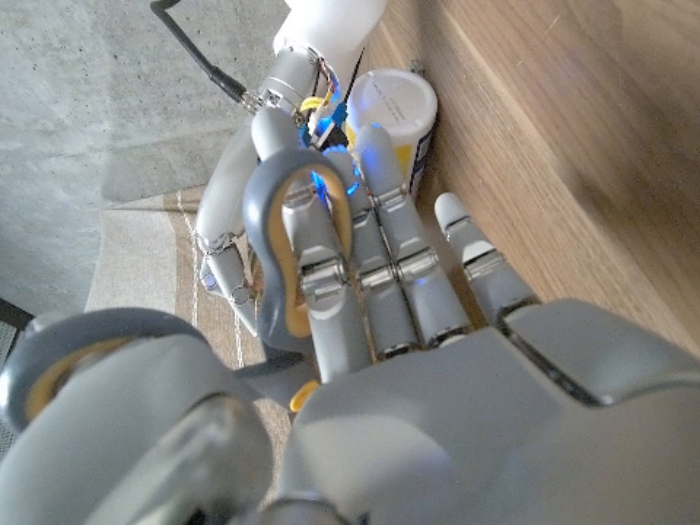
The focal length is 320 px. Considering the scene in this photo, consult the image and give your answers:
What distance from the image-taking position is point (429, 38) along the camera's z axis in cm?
37.9

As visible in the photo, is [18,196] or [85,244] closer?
[18,196]

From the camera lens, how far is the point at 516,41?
233 millimetres

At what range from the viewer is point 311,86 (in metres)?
0.292

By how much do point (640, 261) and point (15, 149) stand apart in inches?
54.45

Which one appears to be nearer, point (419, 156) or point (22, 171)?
point (419, 156)

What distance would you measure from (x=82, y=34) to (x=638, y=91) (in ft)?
3.489

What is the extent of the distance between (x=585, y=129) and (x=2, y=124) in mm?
1303

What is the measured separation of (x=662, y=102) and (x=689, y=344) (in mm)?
102

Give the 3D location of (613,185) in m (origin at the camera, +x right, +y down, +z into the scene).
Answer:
(0.142, -0.038, 0.174)

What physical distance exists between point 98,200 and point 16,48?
17.35 inches

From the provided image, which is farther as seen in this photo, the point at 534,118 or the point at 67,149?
the point at 67,149

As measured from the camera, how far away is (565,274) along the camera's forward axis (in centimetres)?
22.0

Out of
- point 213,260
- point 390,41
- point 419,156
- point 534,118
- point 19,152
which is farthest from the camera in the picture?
point 19,152

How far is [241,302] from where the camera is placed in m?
0.265

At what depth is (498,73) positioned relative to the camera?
26.1cm

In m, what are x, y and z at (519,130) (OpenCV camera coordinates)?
(0.128, -0.091, 0.245)

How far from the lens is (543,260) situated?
24.0 cm

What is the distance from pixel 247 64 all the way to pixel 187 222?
18.55 inches

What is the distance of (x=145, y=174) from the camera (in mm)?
1079

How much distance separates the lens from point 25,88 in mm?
836

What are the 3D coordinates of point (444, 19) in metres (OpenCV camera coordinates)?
(0.097, -0.229, 0.338)

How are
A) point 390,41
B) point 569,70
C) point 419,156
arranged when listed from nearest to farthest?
1. point 569,70
2. point 419,156
3. point 390,41
